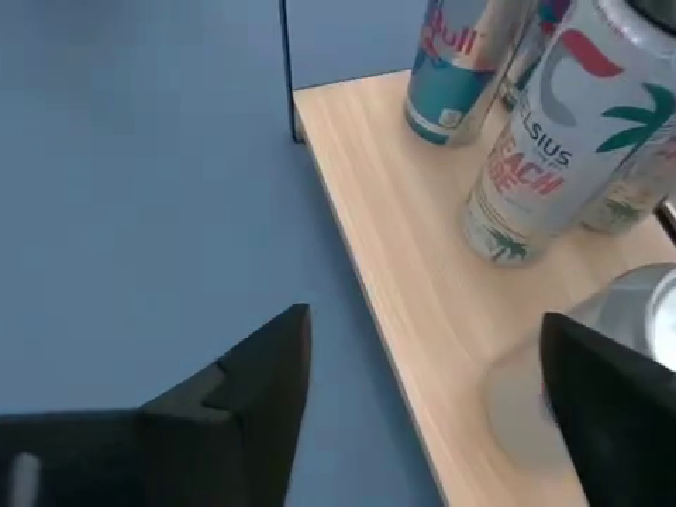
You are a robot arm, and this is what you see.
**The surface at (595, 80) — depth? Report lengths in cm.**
From the viewpoint of this photo, the surface at (595, 80) is 13.8 centimetres away.

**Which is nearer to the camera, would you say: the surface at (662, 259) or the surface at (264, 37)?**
In the depth comparison of the surface at (662, 259) and the surface at (264, 37), the closer one is the surface at (662, 259).

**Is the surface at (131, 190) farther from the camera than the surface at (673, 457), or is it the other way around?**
Between the surface at (131, 190) and the surface at (673, 457), the greater distance from the camera belongs to the surface at (131, 190).

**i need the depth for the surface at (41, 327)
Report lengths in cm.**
The distance between the lens and the surface at (41, 327) is 27.8 centimetres.

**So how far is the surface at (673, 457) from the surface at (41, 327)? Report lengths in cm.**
The direct distance between the surface at (673, 457) and the surface at (41, 327) works out to 30.7 centimetres.

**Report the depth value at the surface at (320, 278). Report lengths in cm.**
The camera is separated from the surface at (320, 278) by 29.8 centimetres.

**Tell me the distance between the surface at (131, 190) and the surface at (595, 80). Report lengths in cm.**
The estimated distance from the surface at (595, 80) to the surface at (131, 190) is 28.3 centimetres.

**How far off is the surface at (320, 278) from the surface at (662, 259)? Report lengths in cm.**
From the surface at (662, 259) to the surface at (320, 278) it is 21.3 centimetres.

